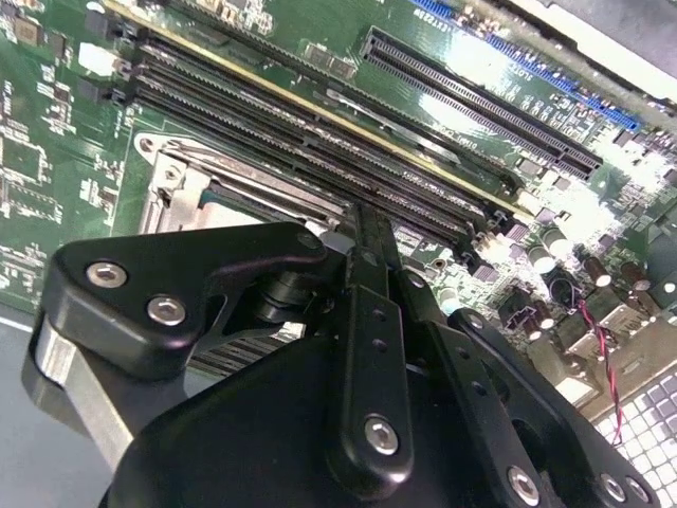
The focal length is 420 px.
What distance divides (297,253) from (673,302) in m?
0.156

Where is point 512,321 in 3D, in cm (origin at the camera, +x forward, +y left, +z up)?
(18.5, -7.8, -3.1)

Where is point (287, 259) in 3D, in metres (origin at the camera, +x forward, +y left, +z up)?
(0.101, 0.012, -0.002)

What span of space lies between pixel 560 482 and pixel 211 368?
17.8cm

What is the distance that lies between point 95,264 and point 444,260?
0.463 feet

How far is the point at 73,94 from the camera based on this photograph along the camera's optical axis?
0.151 metres

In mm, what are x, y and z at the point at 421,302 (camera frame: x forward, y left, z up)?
(114, -23, -14)

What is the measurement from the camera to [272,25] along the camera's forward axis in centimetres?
13.4

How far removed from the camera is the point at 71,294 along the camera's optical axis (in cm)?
6.5

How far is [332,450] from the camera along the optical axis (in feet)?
0.202

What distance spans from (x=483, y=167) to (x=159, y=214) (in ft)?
0.418

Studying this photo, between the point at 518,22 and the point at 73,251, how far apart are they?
0.276 feet

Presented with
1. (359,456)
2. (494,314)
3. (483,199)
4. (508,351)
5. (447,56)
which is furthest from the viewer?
(494,314)

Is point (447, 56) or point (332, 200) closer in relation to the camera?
point (447, 56)

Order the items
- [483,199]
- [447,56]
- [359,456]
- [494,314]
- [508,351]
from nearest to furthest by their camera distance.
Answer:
[359,456]
[508,351]
[447,56]
[483,199]
[494,314]

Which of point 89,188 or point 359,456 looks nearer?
point 359,456

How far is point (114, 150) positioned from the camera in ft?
0.530

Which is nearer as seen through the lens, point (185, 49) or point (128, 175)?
point (185, 49)

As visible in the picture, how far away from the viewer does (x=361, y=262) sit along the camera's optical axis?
11.6 centimetres

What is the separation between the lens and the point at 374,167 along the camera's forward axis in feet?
0.513

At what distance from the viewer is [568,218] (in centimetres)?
16.6

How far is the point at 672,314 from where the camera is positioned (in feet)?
0.519
